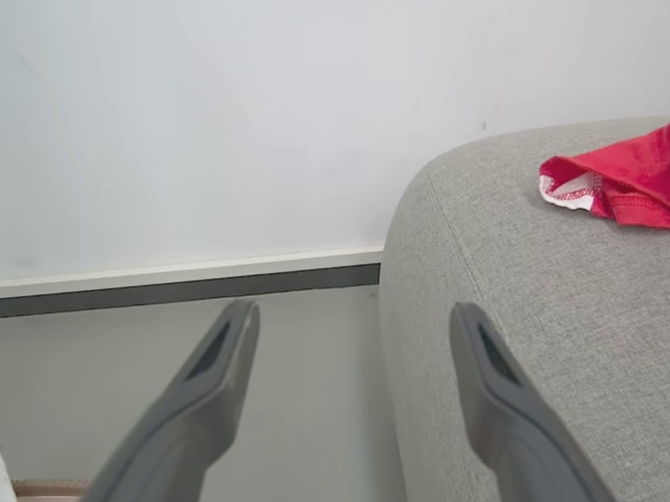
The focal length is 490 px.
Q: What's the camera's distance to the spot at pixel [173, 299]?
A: 79.6 centimeters
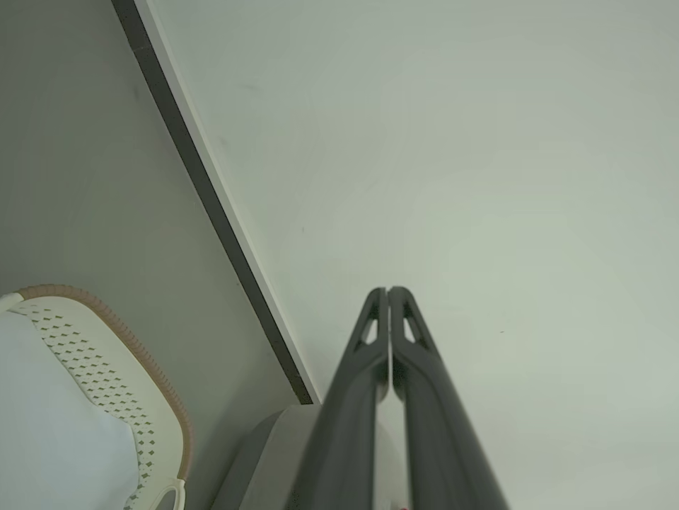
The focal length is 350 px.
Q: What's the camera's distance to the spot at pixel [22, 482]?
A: 35.4 centimeters
